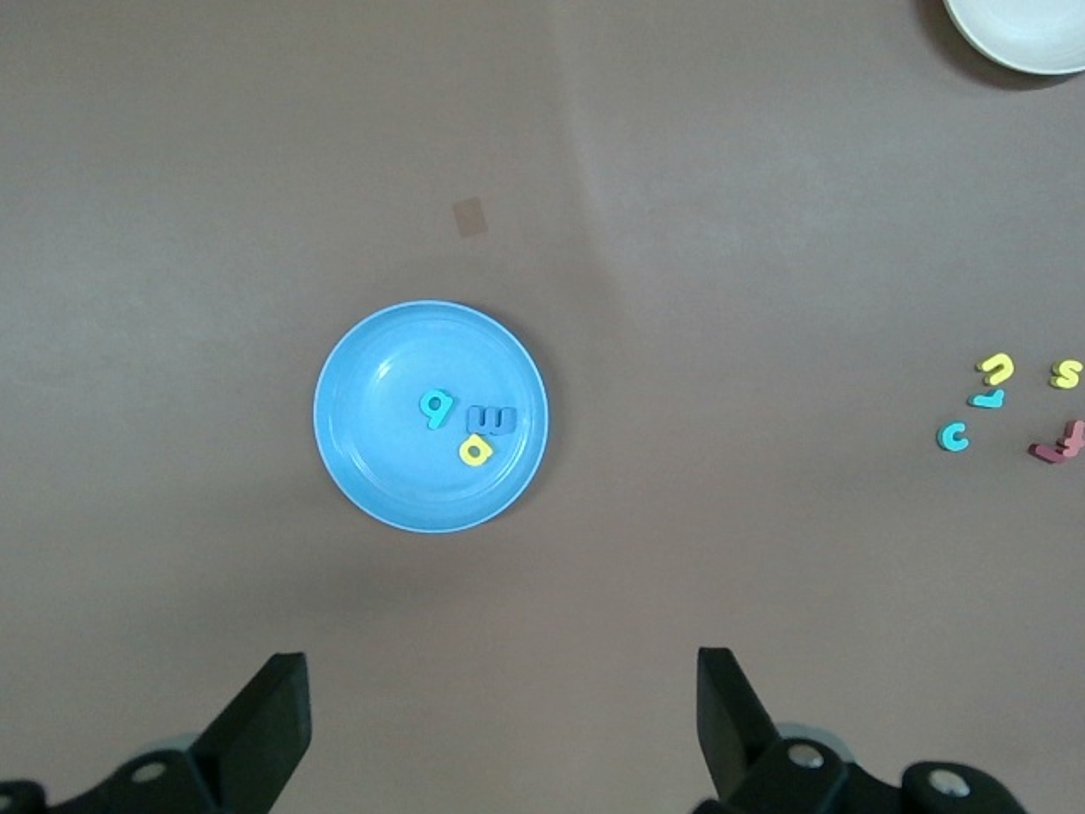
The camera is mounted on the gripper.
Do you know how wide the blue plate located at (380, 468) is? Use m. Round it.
Maybe 0.20m.
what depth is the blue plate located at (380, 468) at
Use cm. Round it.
Its depth is about 58cm.
